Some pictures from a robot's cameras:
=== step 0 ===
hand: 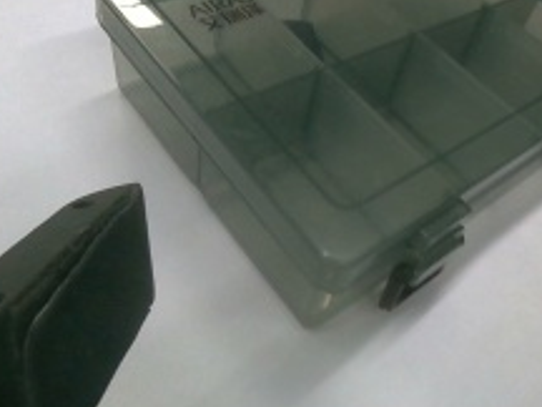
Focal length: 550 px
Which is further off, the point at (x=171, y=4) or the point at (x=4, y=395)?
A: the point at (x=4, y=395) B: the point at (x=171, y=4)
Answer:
B
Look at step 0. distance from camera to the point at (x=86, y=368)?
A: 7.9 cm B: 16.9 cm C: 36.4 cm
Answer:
A
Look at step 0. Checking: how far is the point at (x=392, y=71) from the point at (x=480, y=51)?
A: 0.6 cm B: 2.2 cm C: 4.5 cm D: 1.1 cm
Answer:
C
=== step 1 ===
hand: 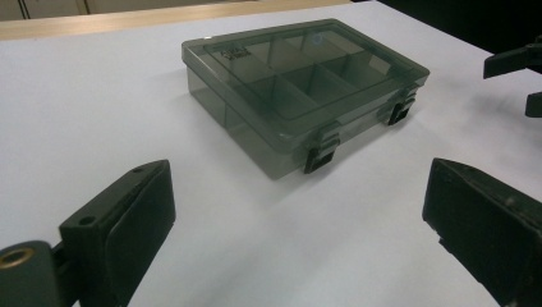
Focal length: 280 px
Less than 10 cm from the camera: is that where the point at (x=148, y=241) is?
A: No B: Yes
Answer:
B
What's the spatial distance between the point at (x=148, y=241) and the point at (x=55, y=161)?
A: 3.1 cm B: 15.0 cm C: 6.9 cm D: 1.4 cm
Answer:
B
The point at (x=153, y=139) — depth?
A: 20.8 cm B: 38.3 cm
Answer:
A
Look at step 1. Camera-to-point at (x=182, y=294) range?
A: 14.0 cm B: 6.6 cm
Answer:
A
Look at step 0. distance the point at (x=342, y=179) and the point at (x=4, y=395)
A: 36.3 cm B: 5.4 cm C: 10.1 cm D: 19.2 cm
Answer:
C
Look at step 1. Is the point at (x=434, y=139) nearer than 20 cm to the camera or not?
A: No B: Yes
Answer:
A
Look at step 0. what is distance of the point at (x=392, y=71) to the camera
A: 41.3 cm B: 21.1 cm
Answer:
B
